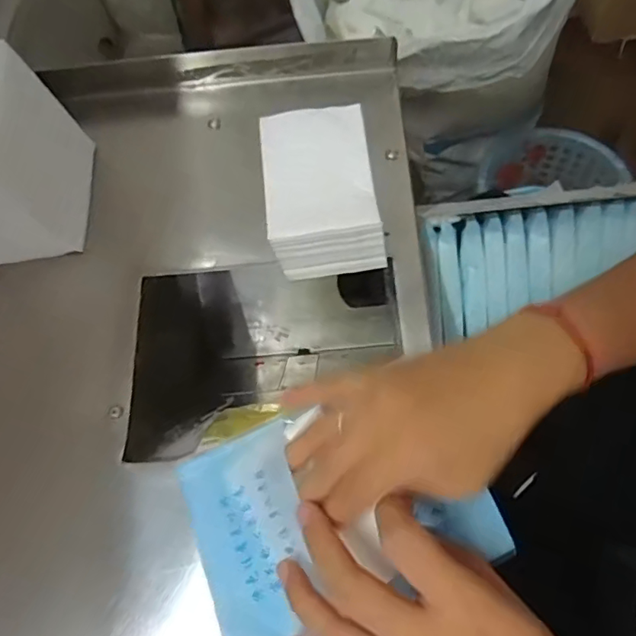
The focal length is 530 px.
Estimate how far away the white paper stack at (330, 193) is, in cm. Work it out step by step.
Edges: (307, 108), (331, 275)
True span ≈ 11.2 cm
Span in pixels = √((331 − 307)² + (275 − 108)²) = 169 px
Distance = focal length × true span ÷ span in pixels = 530 × 11.2 ÷ 169 = 35.1 cm
